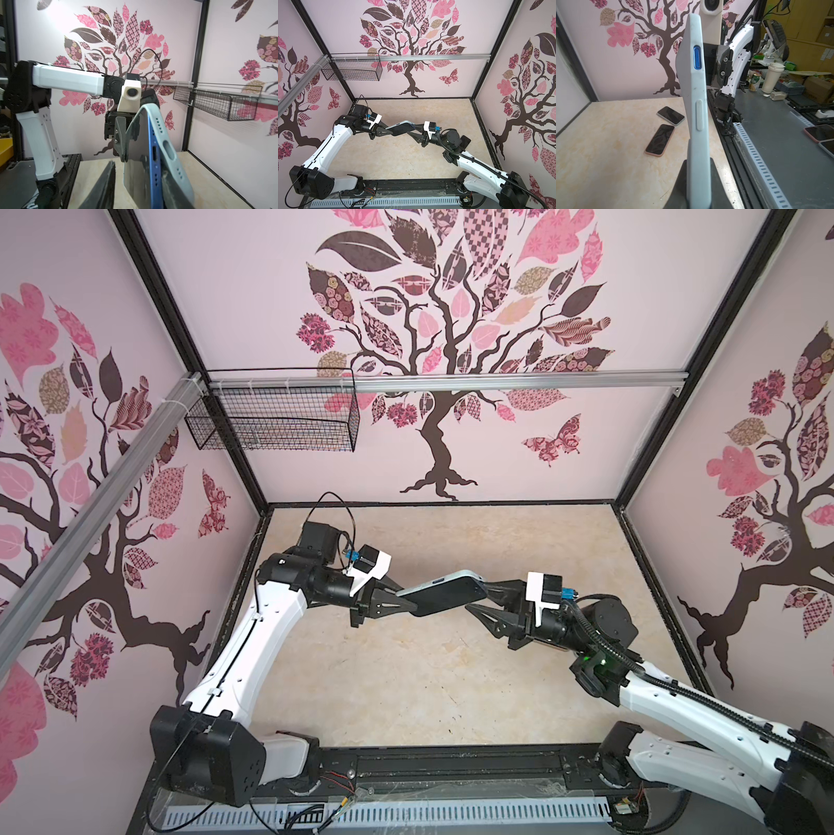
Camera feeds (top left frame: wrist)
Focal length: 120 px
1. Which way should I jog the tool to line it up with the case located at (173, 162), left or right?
Right
